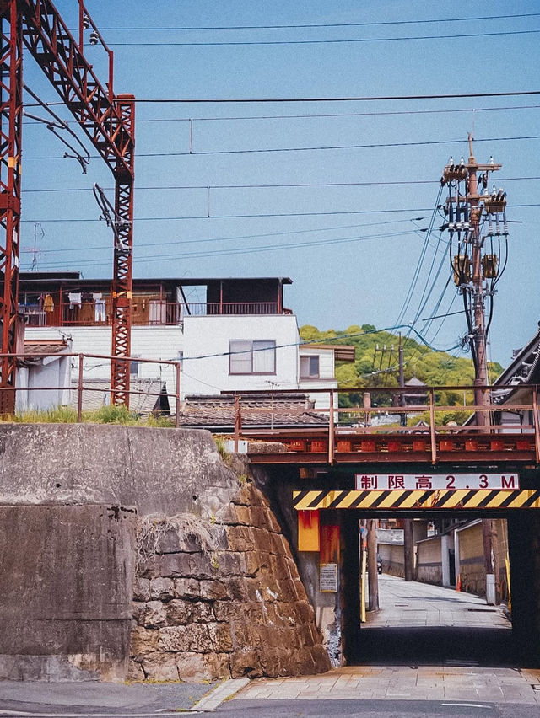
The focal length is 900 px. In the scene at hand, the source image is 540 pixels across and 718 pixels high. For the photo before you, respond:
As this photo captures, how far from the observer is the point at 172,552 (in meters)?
15.9

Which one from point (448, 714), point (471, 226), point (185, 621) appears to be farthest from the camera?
point (471, 226)

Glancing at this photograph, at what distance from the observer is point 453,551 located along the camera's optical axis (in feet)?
192

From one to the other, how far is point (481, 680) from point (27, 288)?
39798 millimetres

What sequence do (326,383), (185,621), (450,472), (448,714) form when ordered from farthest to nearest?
(326,383) > (450,472) > (185,621) > (448,714)

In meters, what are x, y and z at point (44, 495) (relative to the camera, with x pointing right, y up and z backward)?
(-3.94, -2.38, -15.67)

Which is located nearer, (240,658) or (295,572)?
(240,658)

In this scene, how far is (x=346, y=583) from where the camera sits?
75.4 ft

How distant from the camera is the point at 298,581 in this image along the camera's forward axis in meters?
18.8

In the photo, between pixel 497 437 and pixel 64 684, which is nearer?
pixel 64 684

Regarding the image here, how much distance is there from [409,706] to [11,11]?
1678cm

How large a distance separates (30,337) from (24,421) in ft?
105

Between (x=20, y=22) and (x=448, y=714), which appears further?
(x=20, y=22)

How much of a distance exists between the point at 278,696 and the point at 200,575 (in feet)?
8.39

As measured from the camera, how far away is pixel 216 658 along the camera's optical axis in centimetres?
1573

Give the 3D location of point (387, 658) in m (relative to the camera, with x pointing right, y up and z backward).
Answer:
(2.88, -7.35, -21.98)

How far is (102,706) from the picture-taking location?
1331 cm

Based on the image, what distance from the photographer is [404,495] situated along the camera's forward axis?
61.2 feet

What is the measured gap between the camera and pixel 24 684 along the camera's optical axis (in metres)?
14.5

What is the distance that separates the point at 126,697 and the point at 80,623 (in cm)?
166

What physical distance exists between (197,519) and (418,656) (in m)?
8.88

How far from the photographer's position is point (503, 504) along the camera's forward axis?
18.2 meters

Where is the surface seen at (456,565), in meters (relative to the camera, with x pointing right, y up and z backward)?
(11.77, -13.06, -56.78)
